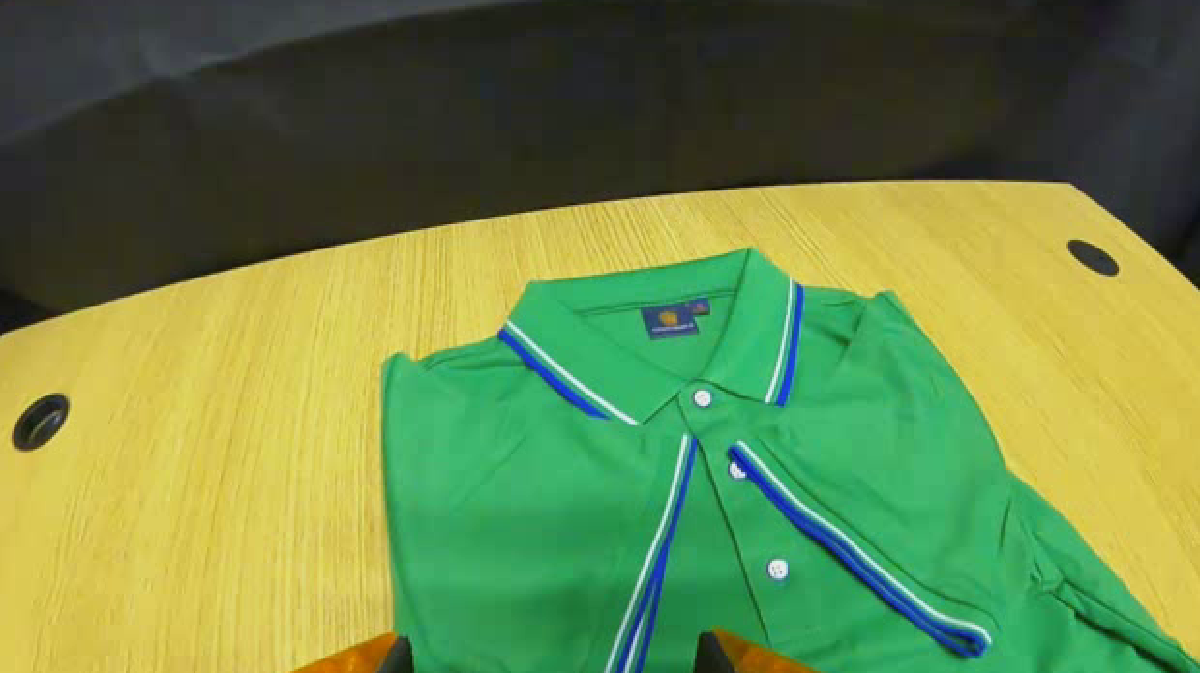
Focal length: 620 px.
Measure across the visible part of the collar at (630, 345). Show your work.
Actual size ≈ 15.1 cm
Opposite edges: (525, 361), (801, 320)
Apparent size = √((801 - 525)² + (361 - 320)²) = 279 px
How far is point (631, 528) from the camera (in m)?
0.25
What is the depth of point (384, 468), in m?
0.28
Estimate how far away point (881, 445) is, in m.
0.26
